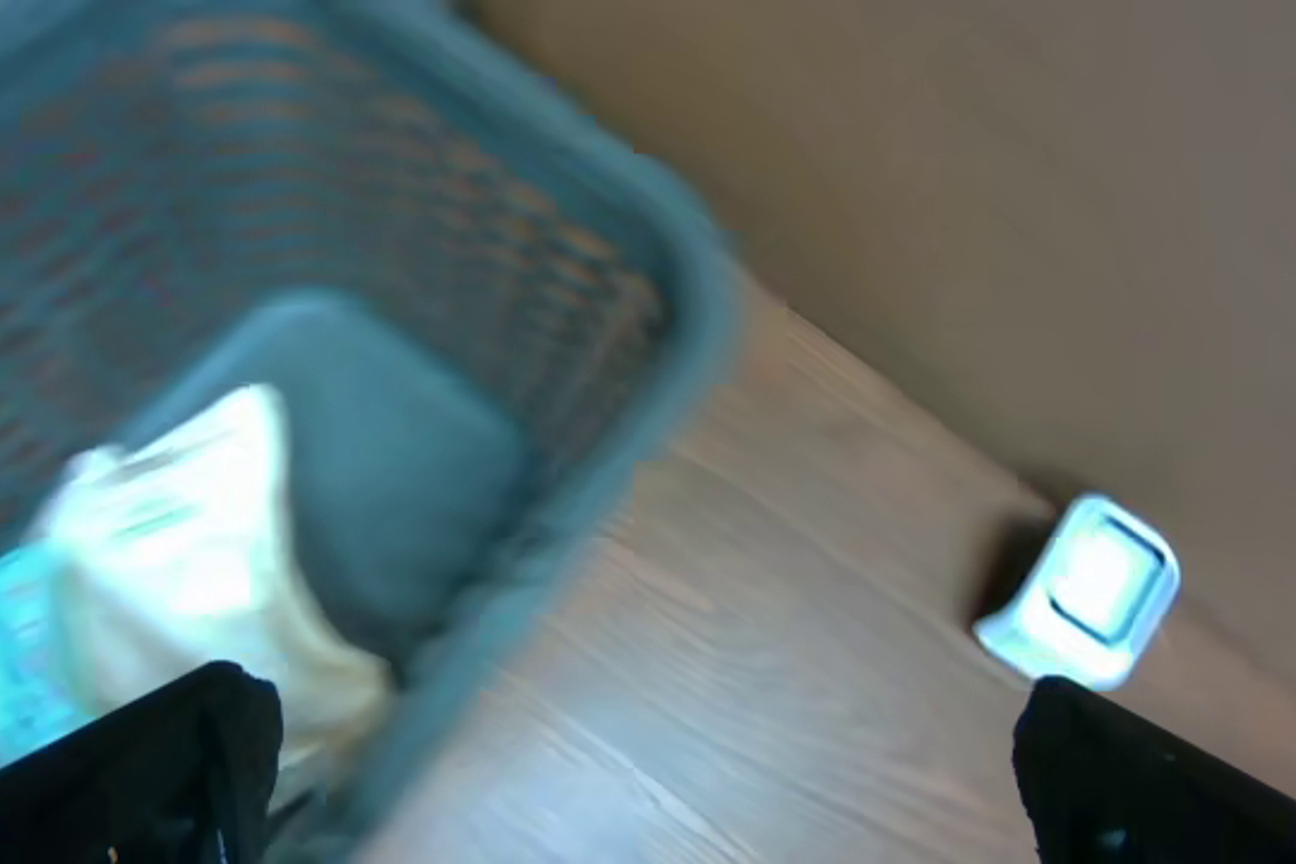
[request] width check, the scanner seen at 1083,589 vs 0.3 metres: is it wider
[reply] no
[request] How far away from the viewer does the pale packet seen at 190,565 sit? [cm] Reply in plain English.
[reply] Looking through the camera, the pale packet seen at 190,565 is about 43 centimetres away.
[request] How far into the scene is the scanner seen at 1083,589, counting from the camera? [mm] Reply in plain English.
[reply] The scanner seen at 1083,589 sits 557 millimetres from the camera.
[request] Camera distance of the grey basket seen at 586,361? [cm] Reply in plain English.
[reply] In this image, the depth of the grey basket seen at 586,361 is roughly 42 centimetres.
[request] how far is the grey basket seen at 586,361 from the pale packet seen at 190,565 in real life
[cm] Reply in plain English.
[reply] The segment joining the pale packet seen at 190,565 and the grey basket seen at 586,361 has a length of 24 centimetres.
